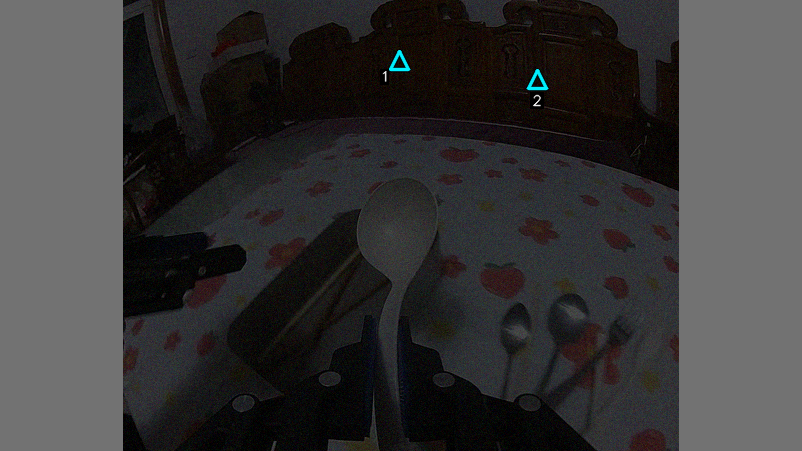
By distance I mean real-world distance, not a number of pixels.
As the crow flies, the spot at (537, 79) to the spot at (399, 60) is 69.4cm.
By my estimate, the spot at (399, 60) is 127.3cm from the camera.
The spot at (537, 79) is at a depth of 98.3cm.
